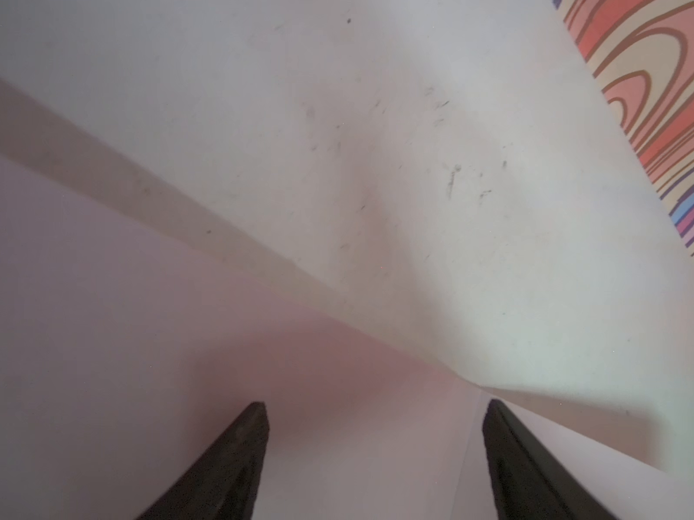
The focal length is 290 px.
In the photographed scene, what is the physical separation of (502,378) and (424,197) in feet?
0.367

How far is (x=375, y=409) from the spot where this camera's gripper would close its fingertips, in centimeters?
4.4

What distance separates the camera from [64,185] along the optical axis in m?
0.101

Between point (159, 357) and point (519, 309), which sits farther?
point (519, 309)

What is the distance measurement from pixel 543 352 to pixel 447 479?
0.332 ft

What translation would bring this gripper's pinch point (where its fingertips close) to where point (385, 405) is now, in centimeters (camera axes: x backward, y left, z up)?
(-4.3, -1.1, -1.5)

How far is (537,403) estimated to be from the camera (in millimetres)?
180

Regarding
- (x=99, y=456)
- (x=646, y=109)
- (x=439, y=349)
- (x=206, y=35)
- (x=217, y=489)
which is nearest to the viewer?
(x=217, y=489)

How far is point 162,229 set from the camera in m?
0.109

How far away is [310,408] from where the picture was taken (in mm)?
124

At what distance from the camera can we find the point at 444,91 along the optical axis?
171 millimetres

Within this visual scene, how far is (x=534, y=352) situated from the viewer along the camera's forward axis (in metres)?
0.183

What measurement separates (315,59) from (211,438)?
0.155 m

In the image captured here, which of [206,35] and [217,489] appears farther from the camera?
[206,35]

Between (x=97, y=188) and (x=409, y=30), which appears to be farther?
(x=409, y=30)

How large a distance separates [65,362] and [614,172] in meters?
0.384

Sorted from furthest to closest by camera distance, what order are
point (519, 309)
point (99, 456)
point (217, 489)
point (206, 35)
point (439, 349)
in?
point (519, 309) → point (439, 349) → point (206, 35) → point (99, 456) → point (217, 489)

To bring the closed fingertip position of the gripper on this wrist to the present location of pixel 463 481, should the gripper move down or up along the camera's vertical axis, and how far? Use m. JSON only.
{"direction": "down", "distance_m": 0.060}

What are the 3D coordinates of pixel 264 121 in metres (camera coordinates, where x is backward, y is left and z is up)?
(-0.127, 0.034, 0.055)

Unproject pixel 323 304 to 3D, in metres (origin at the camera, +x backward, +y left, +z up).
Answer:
(-0.130, 0.010, -0.018)

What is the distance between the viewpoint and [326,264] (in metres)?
0.132

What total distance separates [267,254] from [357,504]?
0.356 ft

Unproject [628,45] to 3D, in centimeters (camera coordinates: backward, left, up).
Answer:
(-24.8, -26.5, 18.8)

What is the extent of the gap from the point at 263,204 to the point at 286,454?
0.095 metres

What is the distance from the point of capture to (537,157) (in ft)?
0.666

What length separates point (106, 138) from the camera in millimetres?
106

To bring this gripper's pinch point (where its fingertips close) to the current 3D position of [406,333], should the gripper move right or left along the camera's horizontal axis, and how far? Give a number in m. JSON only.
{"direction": "right", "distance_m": 0.023}
